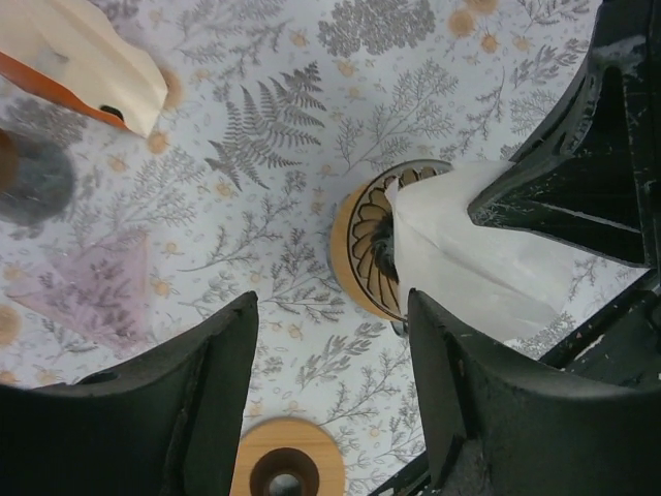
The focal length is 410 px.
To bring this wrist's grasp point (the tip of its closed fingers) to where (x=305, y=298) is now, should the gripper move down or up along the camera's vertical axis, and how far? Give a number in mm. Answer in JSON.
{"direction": "down", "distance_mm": 31}

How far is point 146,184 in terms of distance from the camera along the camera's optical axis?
407 millimetres

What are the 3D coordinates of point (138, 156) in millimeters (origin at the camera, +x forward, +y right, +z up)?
(408, -200, 94)

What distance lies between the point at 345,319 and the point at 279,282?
3.09 inches

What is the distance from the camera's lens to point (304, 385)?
414mm

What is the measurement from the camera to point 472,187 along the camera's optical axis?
0.199 m

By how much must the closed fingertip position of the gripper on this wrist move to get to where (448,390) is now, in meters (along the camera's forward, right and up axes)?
(-0.052, 0.029, -0.014)

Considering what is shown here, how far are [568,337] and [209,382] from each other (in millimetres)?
460

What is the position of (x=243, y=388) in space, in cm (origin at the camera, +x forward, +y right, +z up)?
(12.5, -2.9, -4.3)

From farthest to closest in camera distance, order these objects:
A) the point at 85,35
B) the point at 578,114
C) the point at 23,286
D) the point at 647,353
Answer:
1. the point at 647,353
2. the point at 23,286
3. the point at 85,35
4. the point at 578,114

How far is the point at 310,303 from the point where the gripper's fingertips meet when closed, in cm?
27.3

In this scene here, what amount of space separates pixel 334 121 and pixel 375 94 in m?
0.054

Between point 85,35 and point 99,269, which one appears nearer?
point 85,35

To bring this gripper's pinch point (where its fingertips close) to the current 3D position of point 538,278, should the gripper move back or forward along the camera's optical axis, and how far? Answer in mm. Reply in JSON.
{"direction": "forward", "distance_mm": 50}

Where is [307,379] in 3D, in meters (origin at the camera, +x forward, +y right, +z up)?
(0.415, -0.030, -0.134)

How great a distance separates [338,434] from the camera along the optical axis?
0.416 m

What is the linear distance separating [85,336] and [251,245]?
0.185 meters

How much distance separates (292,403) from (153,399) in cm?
37.2

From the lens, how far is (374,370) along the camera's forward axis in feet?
1.385

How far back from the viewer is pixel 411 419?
424 mm

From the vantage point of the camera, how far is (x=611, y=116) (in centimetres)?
11.2

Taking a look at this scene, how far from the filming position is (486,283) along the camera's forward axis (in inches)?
7.96

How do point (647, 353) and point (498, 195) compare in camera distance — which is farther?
point (647, 353)

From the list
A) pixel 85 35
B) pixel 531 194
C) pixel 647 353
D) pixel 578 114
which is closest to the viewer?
pixel 578 114

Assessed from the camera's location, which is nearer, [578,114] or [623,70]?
[623,70]

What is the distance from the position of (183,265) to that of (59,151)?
16.5cm

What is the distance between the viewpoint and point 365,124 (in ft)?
1.416
